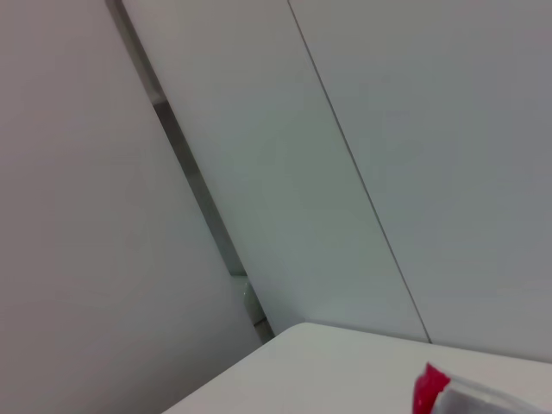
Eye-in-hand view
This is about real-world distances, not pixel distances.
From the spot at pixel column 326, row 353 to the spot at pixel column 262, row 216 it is 10 in.
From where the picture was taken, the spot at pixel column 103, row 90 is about 38 in away.
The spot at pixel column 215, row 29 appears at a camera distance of 29 in.
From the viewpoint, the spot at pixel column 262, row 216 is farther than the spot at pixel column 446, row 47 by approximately 18 in.
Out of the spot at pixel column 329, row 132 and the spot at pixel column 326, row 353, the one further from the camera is the spot at pixel column 326, row 353.
